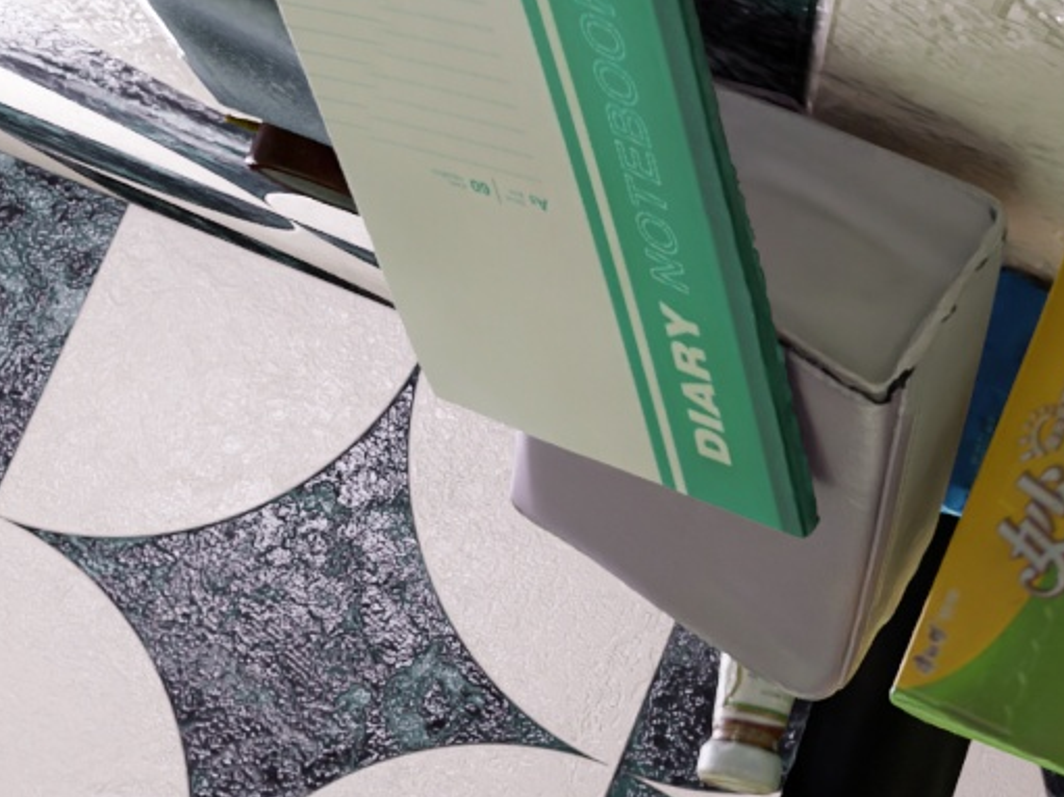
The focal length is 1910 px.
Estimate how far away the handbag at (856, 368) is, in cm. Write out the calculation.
Edge pixels: (916, 160), (660, 612)
Real size ≈ 16.8 cm
Apparent size = sqrt((916 - 660)^2 + (612 - 160)^2) = 519 px
Distance from the camera = focal length * real size / apparent size = 1910 * 16.8 / 519 = 61.8 cm
